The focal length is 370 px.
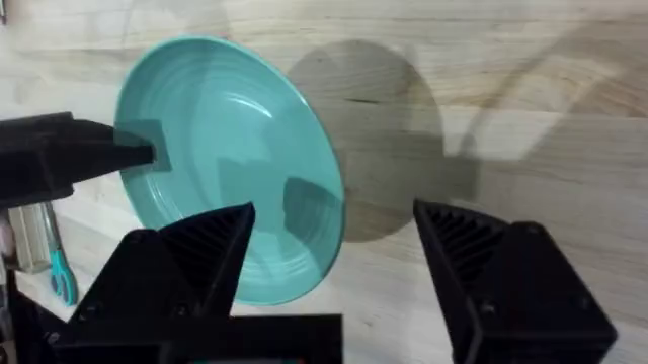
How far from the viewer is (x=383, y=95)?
0.312 meters

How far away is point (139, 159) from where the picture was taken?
0.821 ft

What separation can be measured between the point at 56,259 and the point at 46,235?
0.052 m

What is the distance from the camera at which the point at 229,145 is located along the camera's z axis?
244mm

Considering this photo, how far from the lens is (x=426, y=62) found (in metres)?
0.289

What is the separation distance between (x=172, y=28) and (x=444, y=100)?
1.066 ft

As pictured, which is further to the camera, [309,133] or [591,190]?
[591,190]

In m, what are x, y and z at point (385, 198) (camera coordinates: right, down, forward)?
(0.050, 0.019, 0.327)

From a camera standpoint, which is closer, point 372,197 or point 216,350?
point 216,350

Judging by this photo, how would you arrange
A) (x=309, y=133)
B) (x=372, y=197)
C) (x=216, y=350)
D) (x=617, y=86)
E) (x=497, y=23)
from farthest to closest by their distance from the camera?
(x=372, y=197) → (x=497, y=23) → (x=617, y=86) → (x=309, y=133) → (x=216, y=350)

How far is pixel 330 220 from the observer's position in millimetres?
211

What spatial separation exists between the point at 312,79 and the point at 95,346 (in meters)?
0.279

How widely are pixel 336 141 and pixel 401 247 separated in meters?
0.112

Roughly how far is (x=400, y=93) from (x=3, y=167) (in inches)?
10.35

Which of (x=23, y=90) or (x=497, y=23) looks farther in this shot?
(x=23, y=90)

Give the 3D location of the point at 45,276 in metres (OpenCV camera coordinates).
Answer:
(-0.555, 0.196, 0.724)

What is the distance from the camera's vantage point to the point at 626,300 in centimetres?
24.9

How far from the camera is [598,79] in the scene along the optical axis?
0.237 meters

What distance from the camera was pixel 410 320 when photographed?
33.4 centimetres

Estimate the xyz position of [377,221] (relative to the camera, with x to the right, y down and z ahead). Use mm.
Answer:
(44, 41, 335)

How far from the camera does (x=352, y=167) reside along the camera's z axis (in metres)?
0.338

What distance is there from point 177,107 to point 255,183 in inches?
2.81

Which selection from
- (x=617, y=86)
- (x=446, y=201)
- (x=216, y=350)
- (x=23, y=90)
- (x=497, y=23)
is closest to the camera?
(x=216, y=350)
